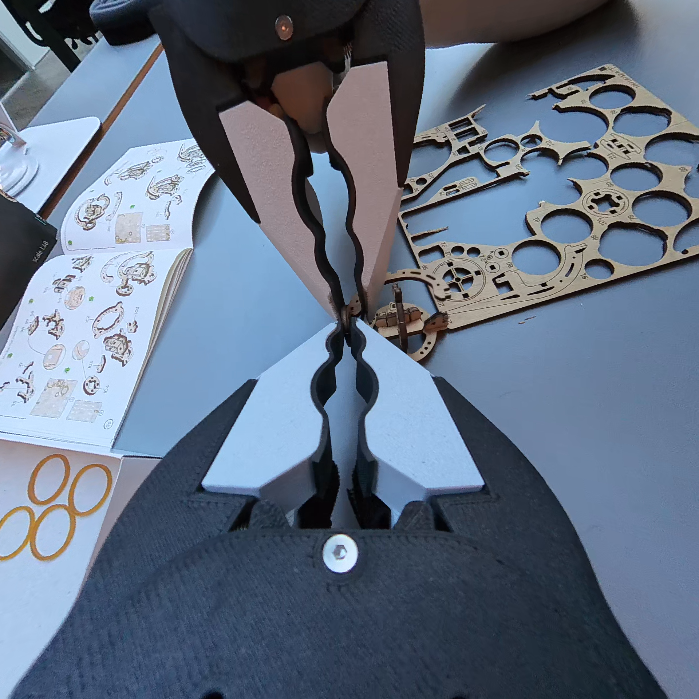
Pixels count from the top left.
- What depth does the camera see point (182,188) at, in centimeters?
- Approximately 25.0 cm.
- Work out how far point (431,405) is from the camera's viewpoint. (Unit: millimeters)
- Approximately 85 mm.
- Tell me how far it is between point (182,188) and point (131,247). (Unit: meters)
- Approximately 0.066 m.
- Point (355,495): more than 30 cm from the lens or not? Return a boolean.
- False
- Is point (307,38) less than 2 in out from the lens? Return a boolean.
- False
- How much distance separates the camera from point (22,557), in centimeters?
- Approximately 16.4 cm.
